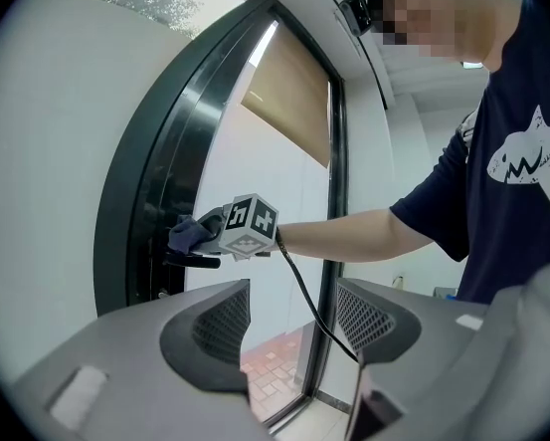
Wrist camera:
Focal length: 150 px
Give me the difference in range between pixel column 309, row 154 and pixel column 275, row 306, the first being farther. No need to be exact.
around 4 inches
Estimate how far from the lens pixel column 283, row 261 is. No need to be exact.
around 23 inches
Say how far pixel column 309, row 154 is from pixel column 251, row 276. No need to be exact.
around 23 inches
